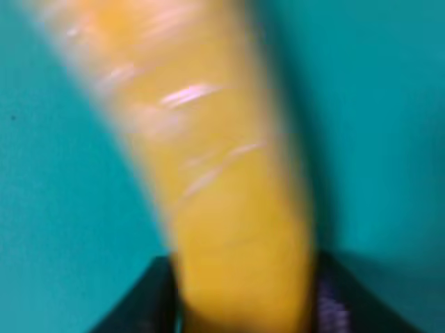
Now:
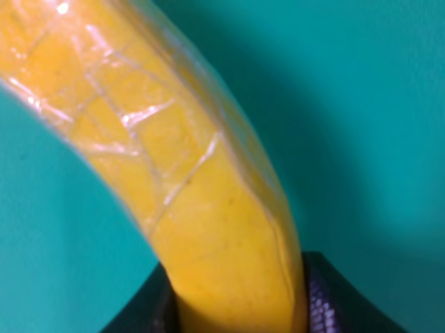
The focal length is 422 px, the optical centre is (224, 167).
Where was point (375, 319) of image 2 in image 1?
on the gripper
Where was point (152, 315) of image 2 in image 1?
on the gripper
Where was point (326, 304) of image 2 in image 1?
on the gripper
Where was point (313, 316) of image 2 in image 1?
on the gripper
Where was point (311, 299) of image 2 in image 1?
on the gripper
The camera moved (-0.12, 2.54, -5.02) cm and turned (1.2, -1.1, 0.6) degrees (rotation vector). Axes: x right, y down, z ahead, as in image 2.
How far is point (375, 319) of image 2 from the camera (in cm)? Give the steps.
In image 1: it moves with the camera, so can't triangulate
Depth by eye ≈ 8.5 cm
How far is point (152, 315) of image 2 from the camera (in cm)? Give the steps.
In image 1: it moves with the camera, so can't triangulate
Depth by eye ≈ 9.0 cm
